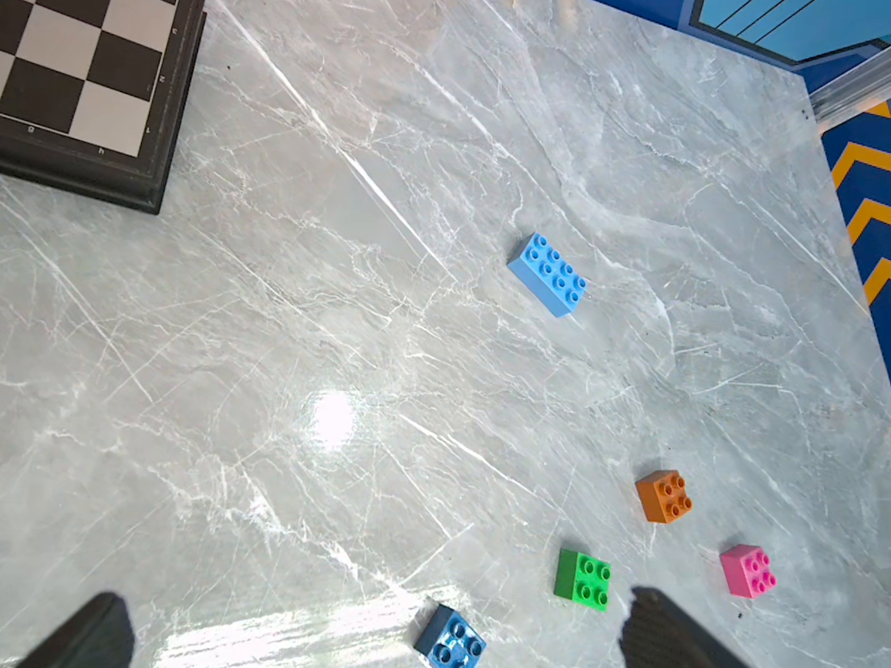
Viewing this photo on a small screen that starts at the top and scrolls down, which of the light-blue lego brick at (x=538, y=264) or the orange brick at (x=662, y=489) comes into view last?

The orange brick

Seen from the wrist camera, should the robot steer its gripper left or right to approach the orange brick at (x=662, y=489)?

Right

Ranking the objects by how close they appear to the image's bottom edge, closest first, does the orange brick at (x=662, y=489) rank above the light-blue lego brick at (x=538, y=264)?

Yes

